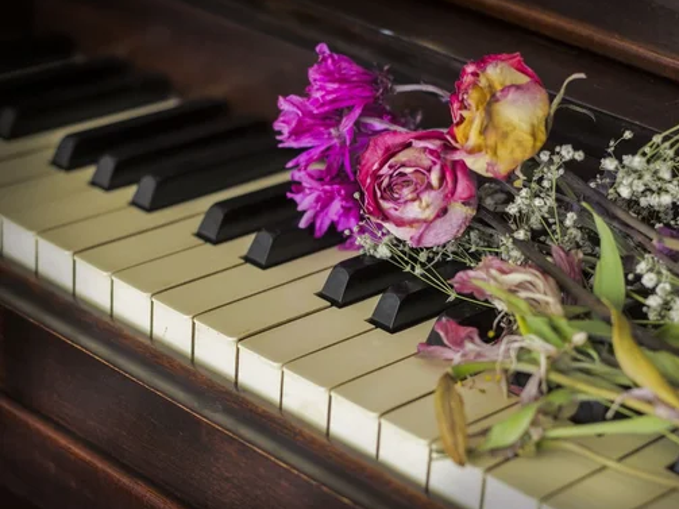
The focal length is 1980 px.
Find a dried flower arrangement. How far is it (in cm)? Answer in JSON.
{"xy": [574, 268], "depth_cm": 84.0}
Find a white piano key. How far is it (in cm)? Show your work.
Location: (118, 230)
Endpoints: (39, 273), (288, 173)
Size in pixels = √((288 - 39)² + (273 - 173)²) = 268 px
Physical size ≈ 13.1 cm
Depth = focal length · physical size / size in pixels = 1980 · 13.1 / 268 = 96.8 cm
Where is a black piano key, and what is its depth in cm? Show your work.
Location: (132, 131)
Endpoints: (53, 158), (226, 103)
Size in pixels = √((226 - 53)² + (158 - 103)²) = 182 px
Physical size ≈ 9.9 cm
Depth = focal length · physical size / size in pixels = 1980 · 9.9 / 182 = 107.7 cm
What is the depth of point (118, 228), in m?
0.980
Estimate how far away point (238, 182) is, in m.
1.044
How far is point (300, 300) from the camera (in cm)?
91.9
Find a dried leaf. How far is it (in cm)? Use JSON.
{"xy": [654, 377], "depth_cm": 75.7}
